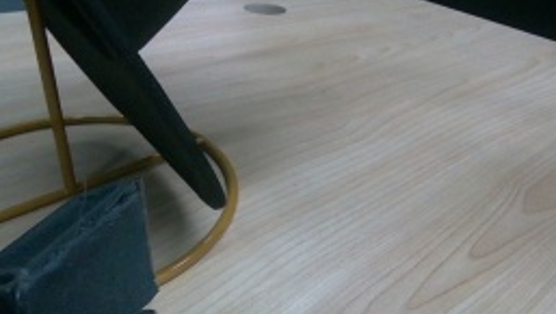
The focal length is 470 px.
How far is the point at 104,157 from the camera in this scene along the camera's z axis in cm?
27.5

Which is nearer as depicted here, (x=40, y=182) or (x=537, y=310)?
(x=537, y=310)

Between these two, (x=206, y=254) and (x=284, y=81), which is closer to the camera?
(x=206, y=254)

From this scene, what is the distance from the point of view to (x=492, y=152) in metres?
0.30

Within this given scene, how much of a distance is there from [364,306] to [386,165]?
11.4cm

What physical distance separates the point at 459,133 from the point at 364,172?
9.7 centimetres

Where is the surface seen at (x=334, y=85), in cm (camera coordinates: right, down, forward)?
(4.7, -5.8, 38.5)

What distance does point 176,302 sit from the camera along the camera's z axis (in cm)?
18.6

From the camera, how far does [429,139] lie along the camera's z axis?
0.31 m

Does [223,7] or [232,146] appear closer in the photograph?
[232,146]

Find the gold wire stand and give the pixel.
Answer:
(46, 195)

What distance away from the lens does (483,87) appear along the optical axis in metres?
0.40

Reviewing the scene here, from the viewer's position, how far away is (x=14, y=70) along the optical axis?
1.222 ft

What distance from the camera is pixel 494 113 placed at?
357 millimetres

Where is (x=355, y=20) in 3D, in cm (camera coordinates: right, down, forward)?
(9.4, -16.1, 56.2)

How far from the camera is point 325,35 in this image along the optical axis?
49.8cm

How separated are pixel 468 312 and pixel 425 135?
158mm

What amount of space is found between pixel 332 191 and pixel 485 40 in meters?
0.38
